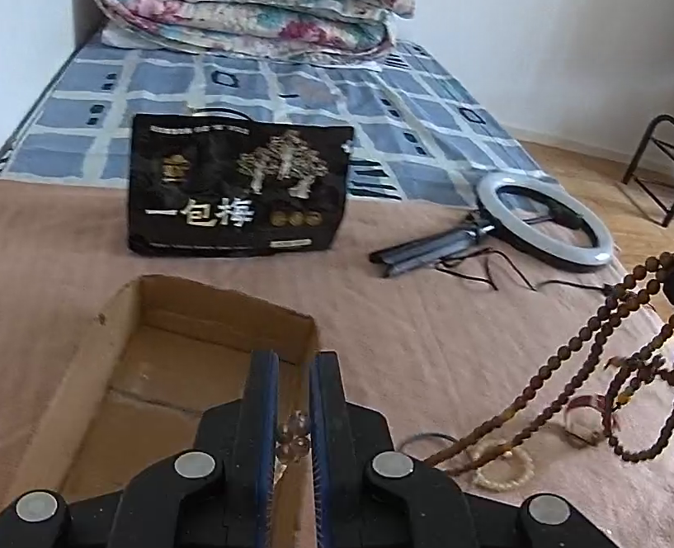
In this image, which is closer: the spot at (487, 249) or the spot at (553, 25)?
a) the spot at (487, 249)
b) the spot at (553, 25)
a)
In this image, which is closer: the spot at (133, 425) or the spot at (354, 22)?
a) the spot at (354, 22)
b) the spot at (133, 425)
b)
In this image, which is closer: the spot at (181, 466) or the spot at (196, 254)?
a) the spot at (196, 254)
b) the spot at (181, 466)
b)
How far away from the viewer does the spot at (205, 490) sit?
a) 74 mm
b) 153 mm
a)
